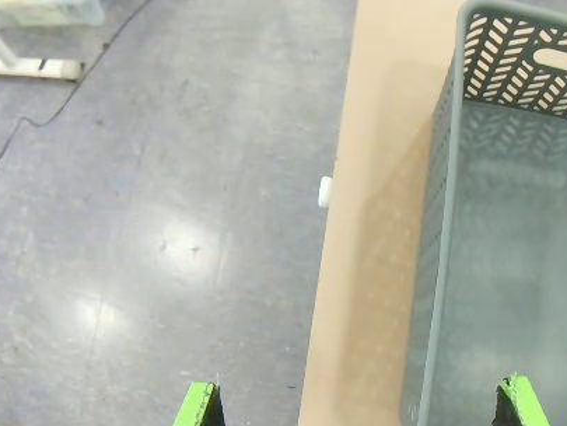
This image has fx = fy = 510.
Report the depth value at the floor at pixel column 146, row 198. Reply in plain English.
The floor at pixel column 146, row 198 lies at roughly 132 centimeters from the camera.
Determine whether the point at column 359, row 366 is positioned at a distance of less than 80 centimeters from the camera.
Yes.
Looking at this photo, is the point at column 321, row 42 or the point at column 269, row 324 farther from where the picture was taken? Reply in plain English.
Comparing the point at column 269, row 324 and the point at column 321, row 42, the more distant object is the point at column 321, row 42.
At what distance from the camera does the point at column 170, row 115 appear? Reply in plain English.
The distance from the camera to the point at column 170, row 115 is 138 centimeters.
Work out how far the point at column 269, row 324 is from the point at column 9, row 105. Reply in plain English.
The Euclidean distance from the point at column 269, row 324 to the point at column 9, row 105 measures 107 centimeters.
